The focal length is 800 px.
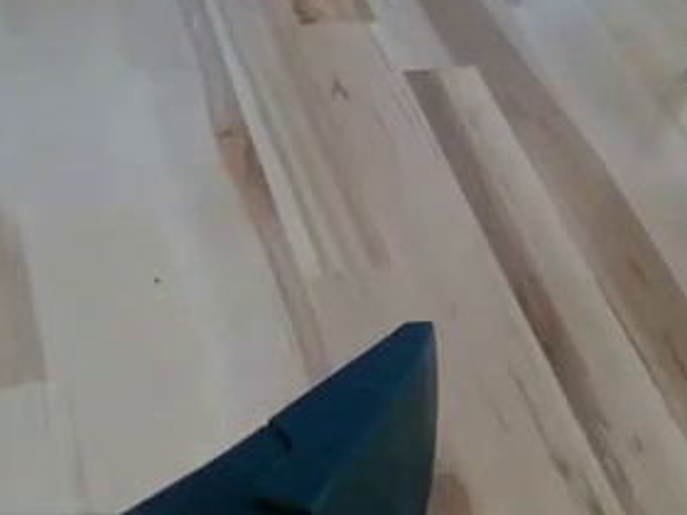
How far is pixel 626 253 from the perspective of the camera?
37.3 centimetres

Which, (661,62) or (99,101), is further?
(661,62)

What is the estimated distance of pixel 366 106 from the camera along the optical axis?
0.399 metres

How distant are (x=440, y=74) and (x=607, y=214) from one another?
0.387ft

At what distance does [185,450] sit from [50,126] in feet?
0.506

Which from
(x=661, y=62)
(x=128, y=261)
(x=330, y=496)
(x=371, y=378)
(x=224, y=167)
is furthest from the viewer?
(x=661, y=62)

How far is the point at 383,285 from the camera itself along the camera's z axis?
34.0cm

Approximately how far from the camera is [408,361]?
0.294 feet

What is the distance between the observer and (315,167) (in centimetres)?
37.1

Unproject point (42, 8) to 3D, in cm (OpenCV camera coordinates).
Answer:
(-13.6, -11.6, 39.8)

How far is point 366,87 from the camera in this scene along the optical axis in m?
0.408

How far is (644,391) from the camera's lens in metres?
0.330

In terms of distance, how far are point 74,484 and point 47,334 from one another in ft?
0.182

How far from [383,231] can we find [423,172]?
0.043 meters

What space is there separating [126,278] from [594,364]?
0.630ft

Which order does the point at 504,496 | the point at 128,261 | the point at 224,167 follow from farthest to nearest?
1. the point at 224,167
2. the point at 128,261
3. the point at 504,496

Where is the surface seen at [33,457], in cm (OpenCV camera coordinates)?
(-9.5, 6.3, 28.2)

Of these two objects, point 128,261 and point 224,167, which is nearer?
point 128,261

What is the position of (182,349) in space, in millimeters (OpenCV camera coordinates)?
(-56, 33, 310)

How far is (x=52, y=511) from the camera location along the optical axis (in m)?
0.274

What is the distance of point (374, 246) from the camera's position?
0.351 m

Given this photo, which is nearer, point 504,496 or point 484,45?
point 504,496

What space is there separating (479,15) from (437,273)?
192 millimetres
